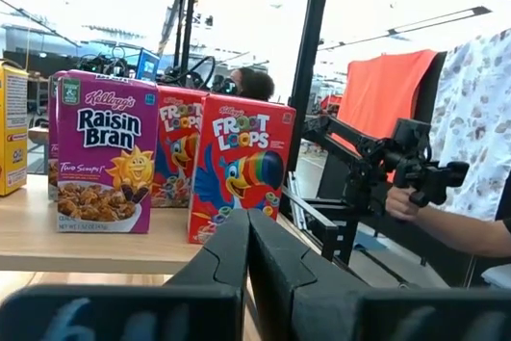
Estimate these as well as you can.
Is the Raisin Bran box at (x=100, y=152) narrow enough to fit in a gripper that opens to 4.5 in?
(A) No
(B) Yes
B
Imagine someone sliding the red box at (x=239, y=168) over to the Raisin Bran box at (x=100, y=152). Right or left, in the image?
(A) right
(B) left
B
